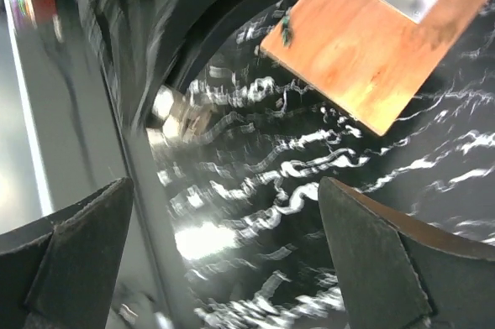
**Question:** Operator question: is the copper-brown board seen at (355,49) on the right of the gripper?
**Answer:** yep

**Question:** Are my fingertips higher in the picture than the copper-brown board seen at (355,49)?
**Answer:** Nope.

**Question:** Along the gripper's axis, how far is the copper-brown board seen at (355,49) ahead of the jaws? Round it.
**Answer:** Approximately 0.34 m.

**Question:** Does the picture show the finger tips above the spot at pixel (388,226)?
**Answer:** Yep.

